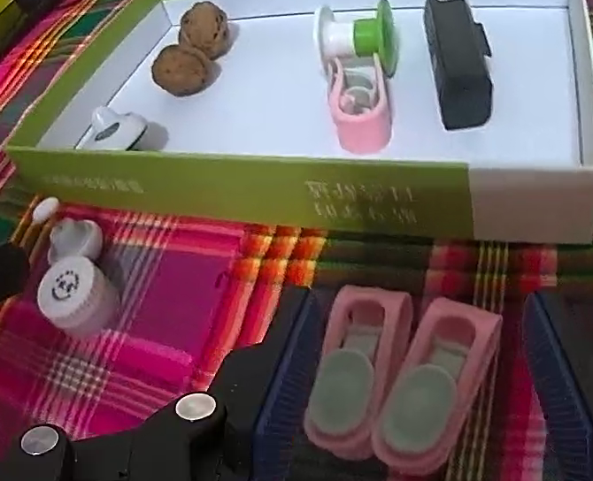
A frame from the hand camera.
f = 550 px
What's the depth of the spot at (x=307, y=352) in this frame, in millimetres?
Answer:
108 mm
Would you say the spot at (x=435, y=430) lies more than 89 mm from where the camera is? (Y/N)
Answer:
Y
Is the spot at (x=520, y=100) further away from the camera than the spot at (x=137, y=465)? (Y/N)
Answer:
Y
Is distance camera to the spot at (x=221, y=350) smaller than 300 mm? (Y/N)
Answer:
Y
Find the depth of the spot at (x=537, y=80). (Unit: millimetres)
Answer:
198 mm
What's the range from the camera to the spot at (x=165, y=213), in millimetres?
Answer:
211 mm
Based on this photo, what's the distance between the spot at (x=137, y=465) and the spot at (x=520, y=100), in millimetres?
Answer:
186 mm
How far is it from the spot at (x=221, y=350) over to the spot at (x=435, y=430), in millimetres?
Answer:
77 mm
